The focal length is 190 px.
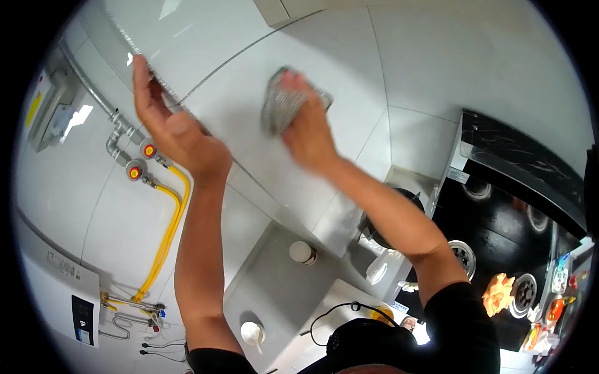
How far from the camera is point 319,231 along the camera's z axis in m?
0.52

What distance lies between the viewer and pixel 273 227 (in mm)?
985

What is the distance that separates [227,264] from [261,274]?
0.603 feet

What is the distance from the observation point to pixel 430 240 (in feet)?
0.93

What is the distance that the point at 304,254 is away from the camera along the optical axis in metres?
0.77

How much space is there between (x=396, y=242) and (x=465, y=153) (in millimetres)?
281

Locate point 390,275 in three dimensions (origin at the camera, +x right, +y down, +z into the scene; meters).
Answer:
(0.347, 0.348, 0.708)

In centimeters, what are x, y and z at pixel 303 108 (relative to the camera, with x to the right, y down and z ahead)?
(-0.7, -13.3, 27.8)

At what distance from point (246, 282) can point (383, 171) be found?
0.89m

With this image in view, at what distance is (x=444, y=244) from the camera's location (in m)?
0.27

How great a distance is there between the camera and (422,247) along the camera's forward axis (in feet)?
0.94

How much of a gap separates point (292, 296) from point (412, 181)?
79.3 cm

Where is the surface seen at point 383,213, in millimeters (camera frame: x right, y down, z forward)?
(132, 35, 317)

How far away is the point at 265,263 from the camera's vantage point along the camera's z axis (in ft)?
2.99

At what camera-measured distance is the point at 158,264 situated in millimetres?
543

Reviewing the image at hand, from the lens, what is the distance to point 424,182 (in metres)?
0.81
